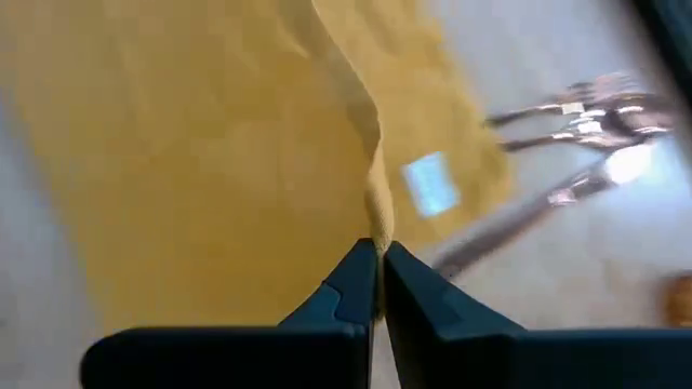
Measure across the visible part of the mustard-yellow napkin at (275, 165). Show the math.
True span: about 30.2 cm
Opposite edges: (38, 165), (505, 165)
Span in the image = 505 - 38 = 467 px
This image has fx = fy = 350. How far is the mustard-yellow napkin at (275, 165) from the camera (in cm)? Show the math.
Distance from the camera = focal length * true span / span in the image = 350 * 30.2 / 467 = 22.6 cm
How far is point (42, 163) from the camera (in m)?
0.20
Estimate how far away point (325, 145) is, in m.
0.24
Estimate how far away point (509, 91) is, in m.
0.27
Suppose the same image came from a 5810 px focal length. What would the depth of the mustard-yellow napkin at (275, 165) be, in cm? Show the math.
Distance from the camera = focal length * true span / span in the image = 5810 * 30.2 / 467 = 375.7 cm
